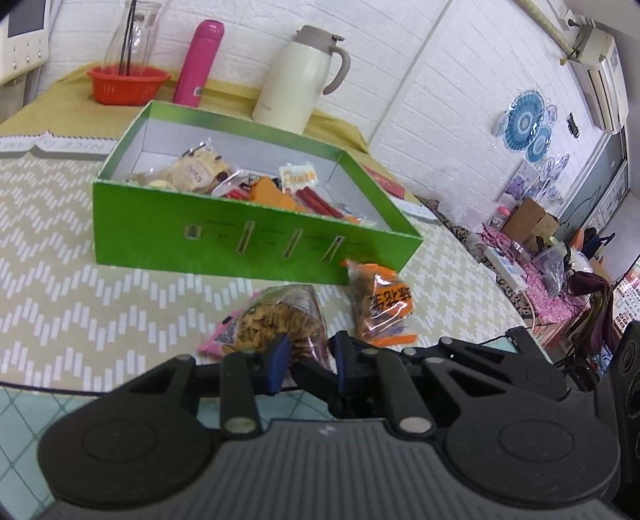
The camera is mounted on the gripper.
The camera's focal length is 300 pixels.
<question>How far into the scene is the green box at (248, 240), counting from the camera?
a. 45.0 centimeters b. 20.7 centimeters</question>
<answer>b</answer>
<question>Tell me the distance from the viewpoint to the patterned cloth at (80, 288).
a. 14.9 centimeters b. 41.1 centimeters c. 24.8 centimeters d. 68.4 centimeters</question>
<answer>a</answer>
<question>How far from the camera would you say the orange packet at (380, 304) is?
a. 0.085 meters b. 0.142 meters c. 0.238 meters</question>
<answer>c</answer>
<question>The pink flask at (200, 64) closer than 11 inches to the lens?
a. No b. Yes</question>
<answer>a</answer>
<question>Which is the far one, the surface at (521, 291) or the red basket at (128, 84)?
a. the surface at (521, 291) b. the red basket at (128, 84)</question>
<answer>a</answer>
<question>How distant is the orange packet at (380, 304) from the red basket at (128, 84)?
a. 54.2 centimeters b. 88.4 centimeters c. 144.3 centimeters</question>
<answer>a</answer>
